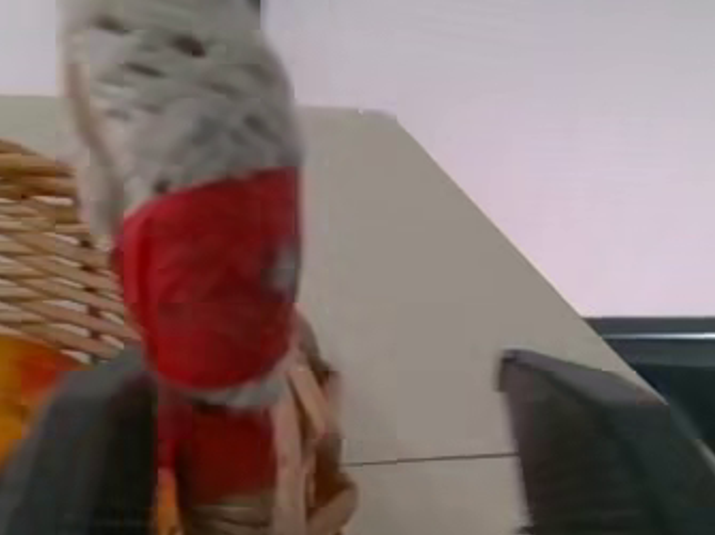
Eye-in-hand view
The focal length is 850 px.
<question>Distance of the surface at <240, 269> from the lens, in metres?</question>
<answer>0.071 m.</answer>
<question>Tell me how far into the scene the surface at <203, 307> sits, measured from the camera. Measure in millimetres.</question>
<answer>71 mm.</answer>
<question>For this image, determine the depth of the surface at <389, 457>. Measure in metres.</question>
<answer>0.294 m.</answer>
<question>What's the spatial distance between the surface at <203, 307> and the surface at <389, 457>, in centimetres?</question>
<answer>23.2 cm.</answer>
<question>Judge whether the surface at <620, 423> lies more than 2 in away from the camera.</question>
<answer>Yes.</answer>
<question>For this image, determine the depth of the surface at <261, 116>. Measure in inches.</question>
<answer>2.8 in.</answer>
